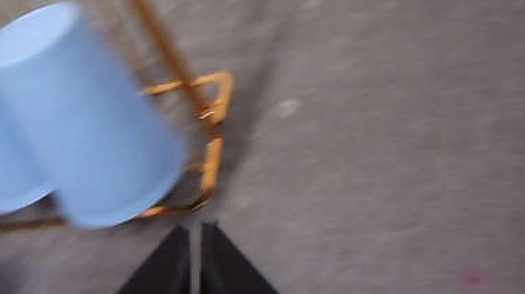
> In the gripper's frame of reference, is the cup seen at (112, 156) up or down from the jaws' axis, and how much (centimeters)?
It's 7.7 cm down.
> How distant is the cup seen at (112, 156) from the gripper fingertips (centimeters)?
Distance is 21.1 cm.
